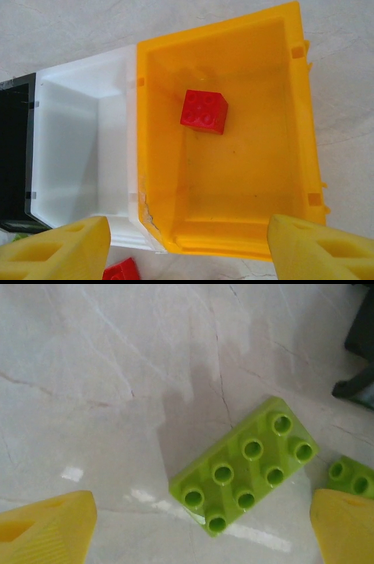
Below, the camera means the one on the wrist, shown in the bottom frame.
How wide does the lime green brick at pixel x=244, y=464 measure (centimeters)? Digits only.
3.2
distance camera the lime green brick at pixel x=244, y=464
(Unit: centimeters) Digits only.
11.2
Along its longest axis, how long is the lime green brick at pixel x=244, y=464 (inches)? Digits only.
2.4
